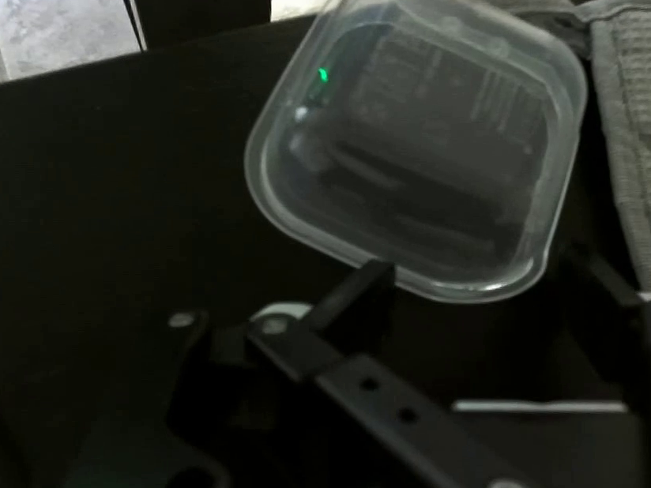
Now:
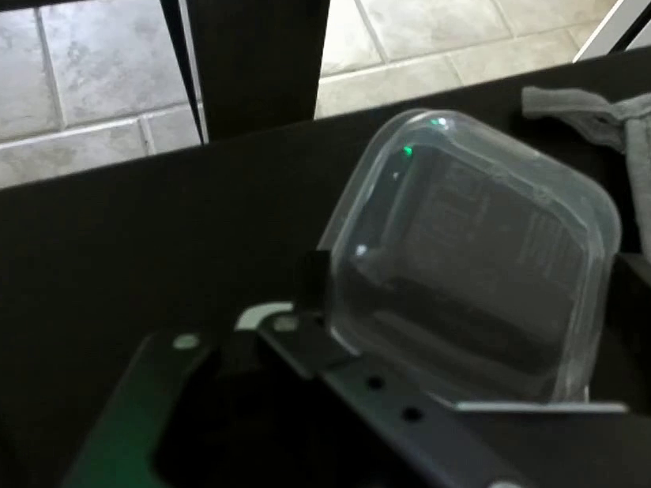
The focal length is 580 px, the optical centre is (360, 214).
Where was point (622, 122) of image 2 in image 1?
[587, 25]
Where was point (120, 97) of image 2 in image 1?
[67, 49]
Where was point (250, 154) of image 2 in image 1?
[171, 68]
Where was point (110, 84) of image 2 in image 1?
[55, 35]
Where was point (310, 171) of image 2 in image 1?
[240, 86]
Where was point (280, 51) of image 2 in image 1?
out of view
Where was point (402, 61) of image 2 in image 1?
hidden
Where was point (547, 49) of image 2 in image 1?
out of view
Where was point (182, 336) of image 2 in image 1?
on the gripper
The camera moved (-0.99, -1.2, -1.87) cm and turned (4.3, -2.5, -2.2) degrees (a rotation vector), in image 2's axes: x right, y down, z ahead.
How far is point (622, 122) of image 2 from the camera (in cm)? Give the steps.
Same point in image 1: (587, 25)
Lens distortion: small
With the camera's turn undone = (587, 25) rotated by (-4.3, 2.5, 2.2) degrees = (618, 78)
Shift in y = 78 - 122 = -44 px
Pixels from centre = 78 - 214 = -136 px
Depth = (focal length × move down - pixels from centre × move ahead) / shift = (580 × (-1.2) - (-136) × (-1.87)) / (-44) = (-696 - 254.32) / (-44) = -950.32 / (-44) = 21.6 cm
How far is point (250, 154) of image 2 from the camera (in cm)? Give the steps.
Same point in image 1: (171, 68)
Lens distortion: small
With the camera's turn undone = (171, 68) rotated by (-4.3, 2.5, 2.2) degrees = (206, 109)
Shift in y = 109 - 154 = -45 px
Pixels from centre = 109 - 214 = -105 px
Depth = (focal length × move down - pixels from centre × move ahead) / shift = (580 × (-1.2) - (-105) × (-1.87)) / (-45) = (-696 - 196.35) / (-45) = -892.35 / (-45) = 19.8 cm
